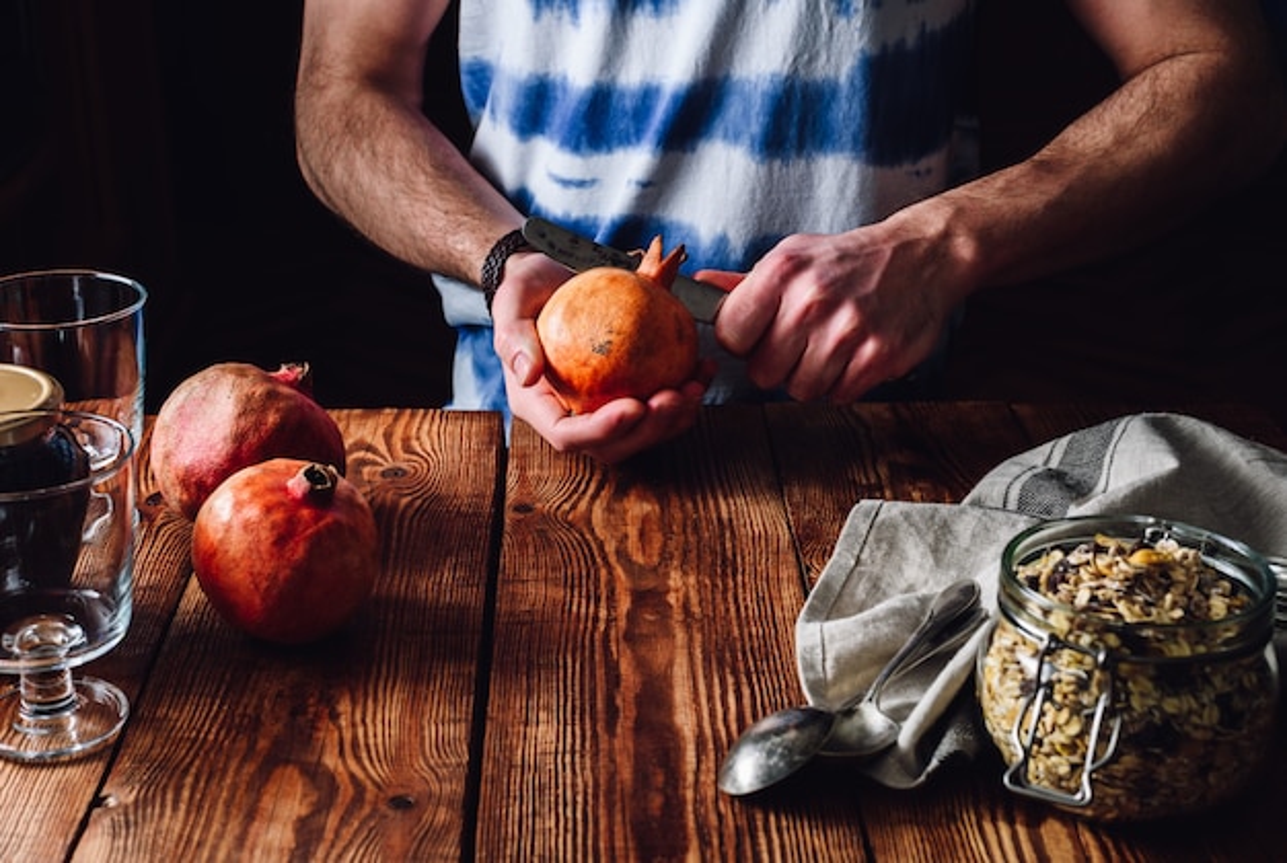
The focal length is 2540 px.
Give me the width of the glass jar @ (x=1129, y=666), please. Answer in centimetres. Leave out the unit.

11.5

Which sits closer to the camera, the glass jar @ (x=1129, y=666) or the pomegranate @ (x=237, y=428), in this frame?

glass jar

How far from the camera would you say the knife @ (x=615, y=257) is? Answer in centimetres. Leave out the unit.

130.9

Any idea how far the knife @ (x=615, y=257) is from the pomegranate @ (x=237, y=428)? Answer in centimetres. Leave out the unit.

24.6

